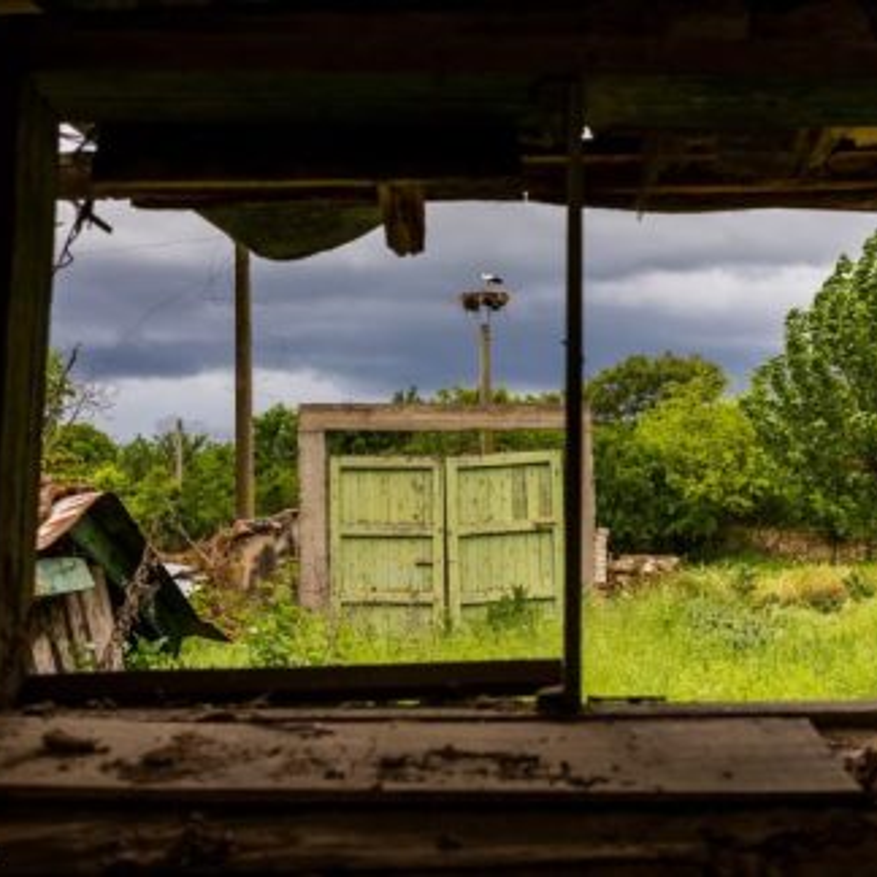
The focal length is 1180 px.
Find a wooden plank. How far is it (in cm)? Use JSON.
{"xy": [542, 55], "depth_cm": 148.9}
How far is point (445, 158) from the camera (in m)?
1.714
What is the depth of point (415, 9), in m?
1.510
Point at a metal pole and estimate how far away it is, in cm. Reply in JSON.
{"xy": [572, 401], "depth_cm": 148.8}
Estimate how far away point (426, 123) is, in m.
1.722
